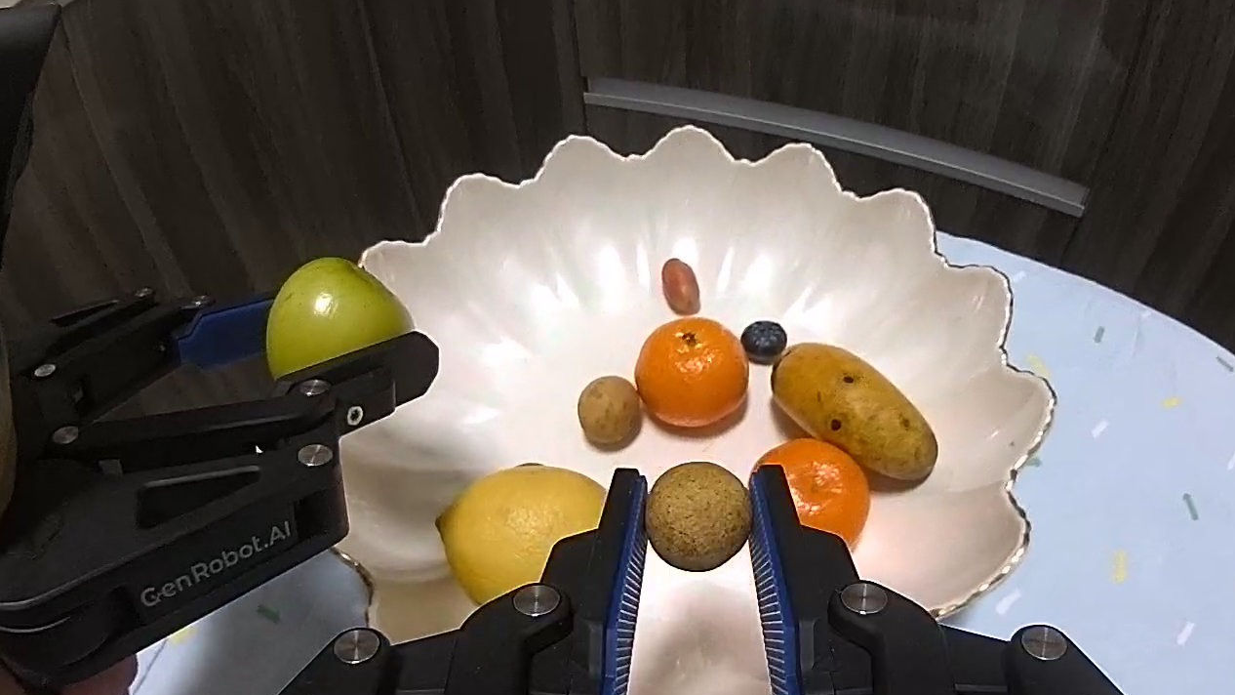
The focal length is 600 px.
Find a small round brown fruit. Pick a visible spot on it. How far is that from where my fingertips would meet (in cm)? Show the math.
Where the fingertips would meet: pixel (700, 494), depth ≈ 12.9 cm
Small round brown fruit: pixel (608, 405), depth ≈ 23.5 cm
Ahead = object depth - fingertip depth = 23.5 - 12.9 = 10.6 cm
Right of the fingertips ≈ -3.6 cm
Down from the fingertips ≈ -0.6 cm
Distance = √(ahead² + right² + down²) = √(10.6² + (-3.6)² + (-0.6)²) = 11.2 cm
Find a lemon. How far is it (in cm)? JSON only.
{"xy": [499, 533], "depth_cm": 16.7}
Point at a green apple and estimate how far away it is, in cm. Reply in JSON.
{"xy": [332, 308], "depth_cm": 14.1}
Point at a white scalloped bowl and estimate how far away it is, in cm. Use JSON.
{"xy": [532, 286], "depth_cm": 29.7}
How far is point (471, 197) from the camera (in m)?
0.279
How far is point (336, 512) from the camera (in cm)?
9.4
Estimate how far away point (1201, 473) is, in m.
0.225
